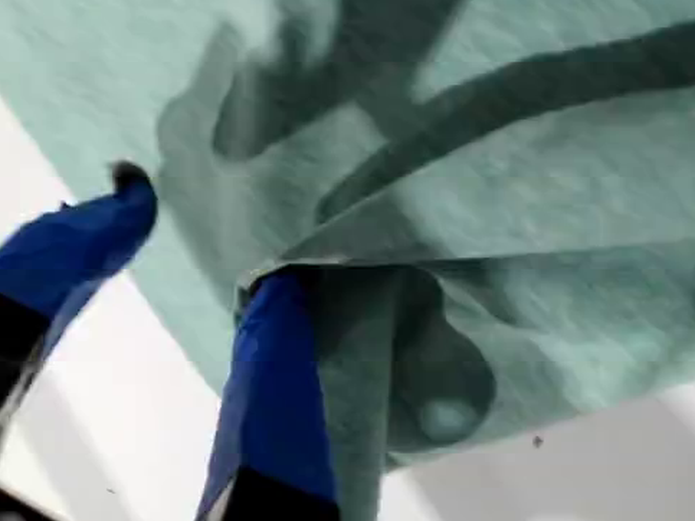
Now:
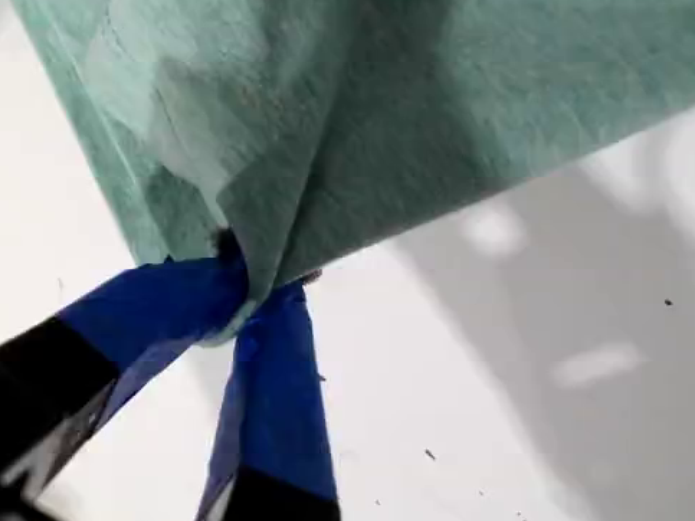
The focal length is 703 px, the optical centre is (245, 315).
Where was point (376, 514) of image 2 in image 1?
out of view
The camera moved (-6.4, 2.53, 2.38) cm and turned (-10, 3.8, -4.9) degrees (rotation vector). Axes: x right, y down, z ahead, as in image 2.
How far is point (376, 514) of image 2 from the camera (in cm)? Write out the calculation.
Same point in image 1: out of view, so can't triangulate
Depth: about 25.2 cm
